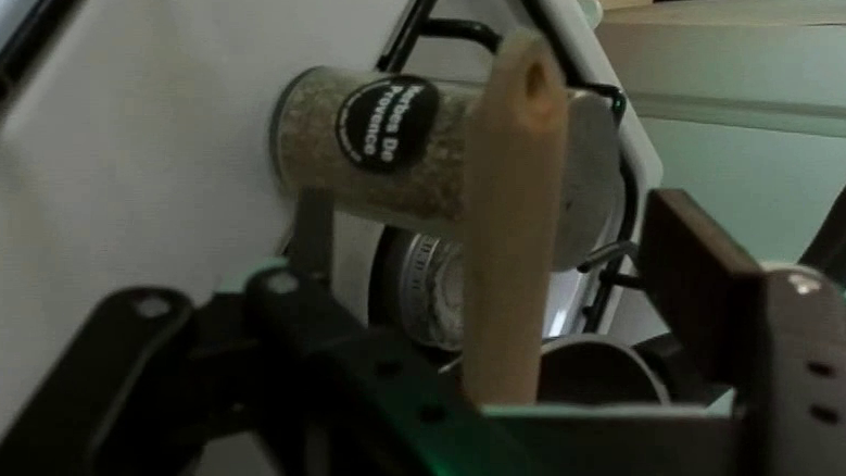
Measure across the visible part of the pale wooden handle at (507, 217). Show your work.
Real span ≈ 1.9 cm
Edge pixels: (463, 215), (558, 221)
Span in pixels = √((558 − 463)² + (221 − 215)²) = 95 px
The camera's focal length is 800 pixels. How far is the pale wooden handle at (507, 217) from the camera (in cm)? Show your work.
Depth = focal length × real span ÷ span in pixels = 800 × 1.9 ÷ 95 = 16.0 cm
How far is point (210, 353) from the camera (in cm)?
11.3
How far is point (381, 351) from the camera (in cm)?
9.7
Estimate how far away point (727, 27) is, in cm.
58.5
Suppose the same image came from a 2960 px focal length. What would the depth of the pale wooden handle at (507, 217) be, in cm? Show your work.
Depth = focal length × real span ÷ span in pixels = 2960 × 1.9 ÷ 95 = 59.2 cm
